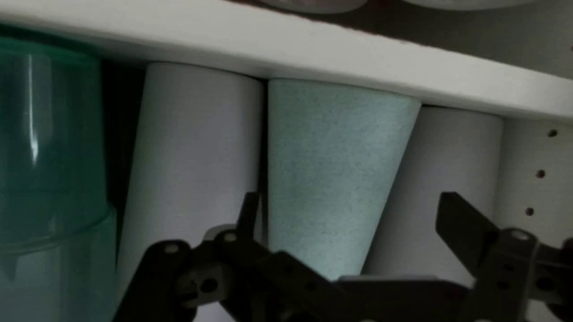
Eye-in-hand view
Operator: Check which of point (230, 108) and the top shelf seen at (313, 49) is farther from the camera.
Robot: Point (230, 108).
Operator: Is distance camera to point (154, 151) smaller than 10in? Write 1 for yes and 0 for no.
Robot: 1
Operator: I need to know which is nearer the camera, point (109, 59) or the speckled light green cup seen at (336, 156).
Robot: The speckled light green cup seen at (336, 156).
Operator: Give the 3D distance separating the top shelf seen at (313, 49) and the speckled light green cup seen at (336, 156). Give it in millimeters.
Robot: 58mm.
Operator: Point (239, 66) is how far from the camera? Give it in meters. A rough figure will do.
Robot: 0.15m.
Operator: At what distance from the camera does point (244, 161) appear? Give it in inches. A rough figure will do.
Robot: 7in.
